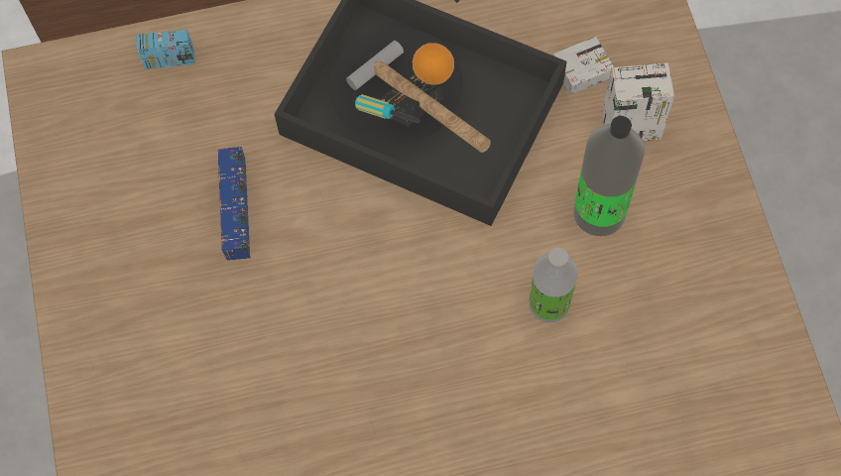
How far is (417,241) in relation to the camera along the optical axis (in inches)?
89.42

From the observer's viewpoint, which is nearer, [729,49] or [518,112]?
[518,112]

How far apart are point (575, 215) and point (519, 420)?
0.359 metres

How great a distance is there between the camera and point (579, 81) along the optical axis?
2.346m

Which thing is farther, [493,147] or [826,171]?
[826,171]

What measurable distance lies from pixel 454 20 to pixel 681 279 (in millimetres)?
584

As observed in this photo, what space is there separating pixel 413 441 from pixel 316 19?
31.06 inches

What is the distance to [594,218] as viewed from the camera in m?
2.211

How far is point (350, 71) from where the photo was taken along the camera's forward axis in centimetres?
238.3

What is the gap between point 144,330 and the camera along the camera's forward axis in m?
2.219

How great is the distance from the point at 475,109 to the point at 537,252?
0.928 ft

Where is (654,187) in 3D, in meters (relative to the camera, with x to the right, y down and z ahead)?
(0.392, -0.084, 2.301)

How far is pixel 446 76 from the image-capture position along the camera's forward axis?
229.4 centimetres

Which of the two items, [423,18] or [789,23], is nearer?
[423,18]

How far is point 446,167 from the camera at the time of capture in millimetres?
2320

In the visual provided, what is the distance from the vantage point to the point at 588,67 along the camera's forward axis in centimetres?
235.7

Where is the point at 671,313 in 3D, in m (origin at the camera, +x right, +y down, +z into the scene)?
(0.406, 0.122, 2.213)
